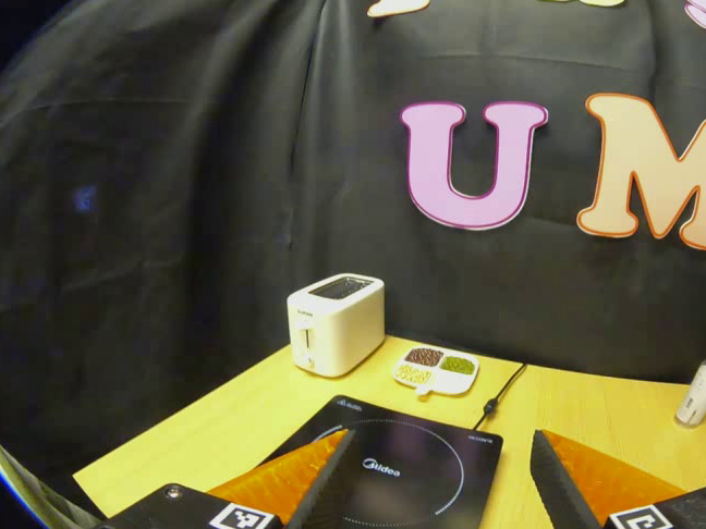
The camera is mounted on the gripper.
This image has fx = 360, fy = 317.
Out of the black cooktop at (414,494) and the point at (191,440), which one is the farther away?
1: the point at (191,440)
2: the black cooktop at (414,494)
1
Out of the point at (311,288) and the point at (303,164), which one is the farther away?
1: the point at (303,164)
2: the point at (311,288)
1
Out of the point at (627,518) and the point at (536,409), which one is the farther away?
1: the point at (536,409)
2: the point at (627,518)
1
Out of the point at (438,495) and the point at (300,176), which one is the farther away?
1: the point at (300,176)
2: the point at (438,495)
1
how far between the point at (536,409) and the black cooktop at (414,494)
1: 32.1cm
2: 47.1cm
1
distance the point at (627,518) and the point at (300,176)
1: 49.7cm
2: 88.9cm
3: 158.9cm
2
